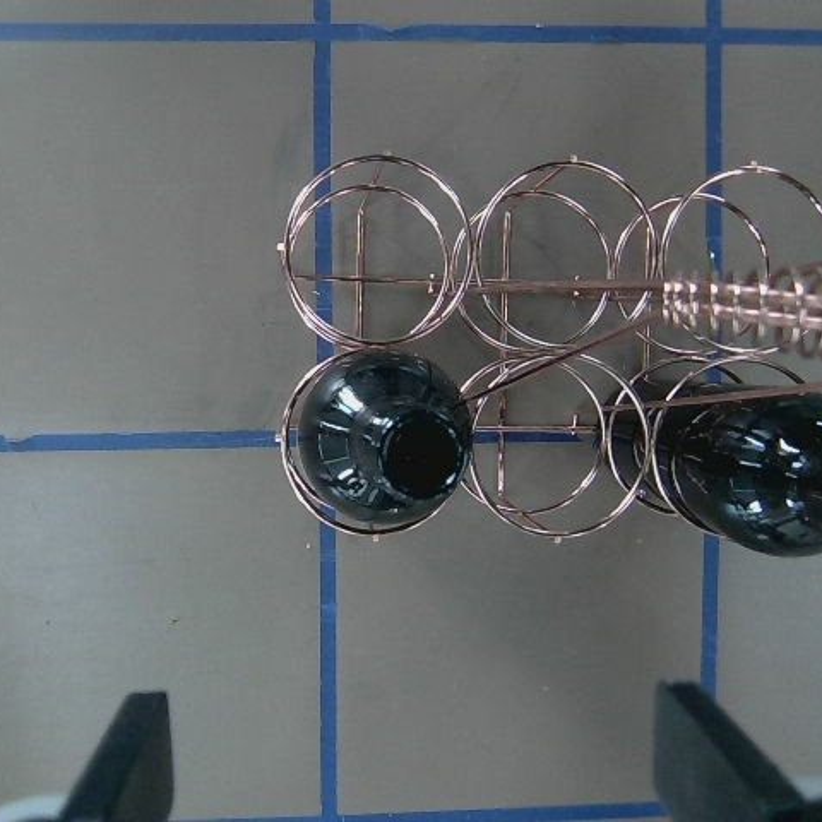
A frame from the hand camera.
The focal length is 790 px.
Test item: indicate whether the bottle seen at 783,475 is located left or right of the gripper.
(A) left
(B) right

B

How far forward must the end effector still travel before its fingertips draw level with the bottle seen at 783,475?
(A) 28 cm
(B) 54 cm
(C) 15 cm

C

Gripper frame: the bottle seen at 783,475's up/down offset from the tool axis?
(A) 2 cm down
(B) 2 cm up

B

